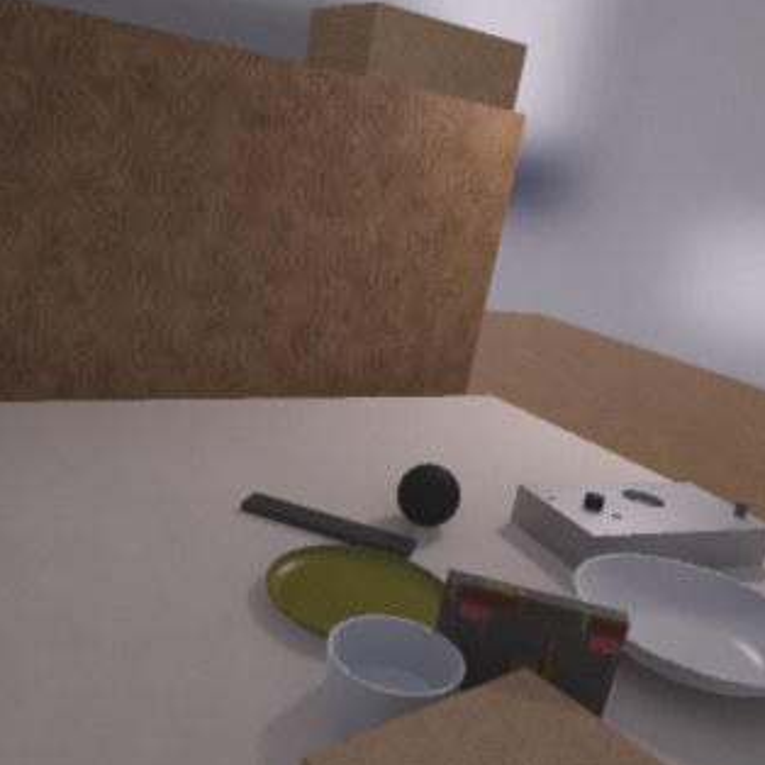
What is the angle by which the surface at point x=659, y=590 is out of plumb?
approx. 54 degrees
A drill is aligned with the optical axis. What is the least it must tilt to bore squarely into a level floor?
approx. 76 degrees
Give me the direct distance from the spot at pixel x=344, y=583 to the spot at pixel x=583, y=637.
approx. 189 mm
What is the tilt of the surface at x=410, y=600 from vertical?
approx. 90 degrees
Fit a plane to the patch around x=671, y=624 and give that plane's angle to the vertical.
approx. 88 degrees
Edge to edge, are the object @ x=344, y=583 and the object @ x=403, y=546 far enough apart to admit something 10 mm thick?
yes
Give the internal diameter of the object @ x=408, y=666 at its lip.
approx. 76 mm
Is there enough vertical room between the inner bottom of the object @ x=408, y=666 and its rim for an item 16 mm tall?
yes
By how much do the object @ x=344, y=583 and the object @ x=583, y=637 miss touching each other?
approx. 11 mm
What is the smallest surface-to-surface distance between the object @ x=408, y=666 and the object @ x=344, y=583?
approx. 7 mm
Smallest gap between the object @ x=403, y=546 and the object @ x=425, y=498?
approx. 31 mm
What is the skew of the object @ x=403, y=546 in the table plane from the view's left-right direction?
approx. 17 degrees
